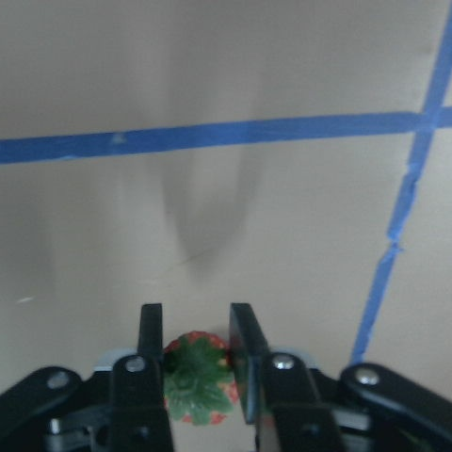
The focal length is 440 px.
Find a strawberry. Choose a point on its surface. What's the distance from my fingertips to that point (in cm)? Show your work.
Where the fingertips would meet: at (197, 331), depth: about 15.9 cm
Strawberry: at (201, 393), depth: about 13.6 cm
Forward = object depth - fingertip depth = 13.6 - 15.9 = -2.3 cm
Right of the fingertips: about 0.0 cm
Down from the fingertips: about 1.4 cm
Distance = sqrt(forward^2 + right^2 + down^2) = sqrt((-2.3)^2 + 0.0^2 + 1.4^2) = 2.7 cm
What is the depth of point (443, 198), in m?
0.22
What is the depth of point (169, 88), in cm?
16.7
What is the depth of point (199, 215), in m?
0.20
